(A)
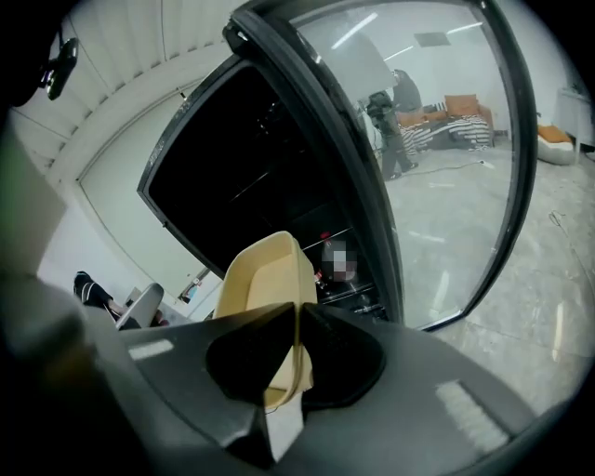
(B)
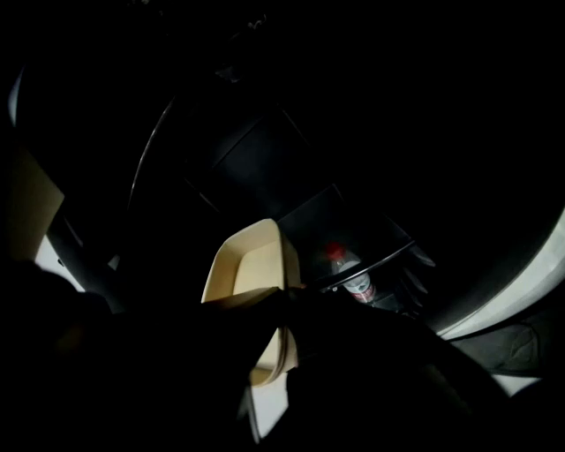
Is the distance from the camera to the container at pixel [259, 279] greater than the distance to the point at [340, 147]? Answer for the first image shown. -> yes
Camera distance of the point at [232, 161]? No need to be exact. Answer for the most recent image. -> 0.3 metres
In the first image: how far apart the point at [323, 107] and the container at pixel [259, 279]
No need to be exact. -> 0.2 metres
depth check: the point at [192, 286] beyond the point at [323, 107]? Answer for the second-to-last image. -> yes
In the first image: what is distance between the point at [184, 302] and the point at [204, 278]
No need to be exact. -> 0.4 metres
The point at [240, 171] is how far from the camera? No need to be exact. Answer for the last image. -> 0.3 metres
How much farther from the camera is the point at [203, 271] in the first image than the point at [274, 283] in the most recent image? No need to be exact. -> 1.4 metres
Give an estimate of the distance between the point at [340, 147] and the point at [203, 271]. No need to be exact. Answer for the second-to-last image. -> 2.0 metres
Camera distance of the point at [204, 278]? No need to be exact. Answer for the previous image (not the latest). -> 1.5 metres
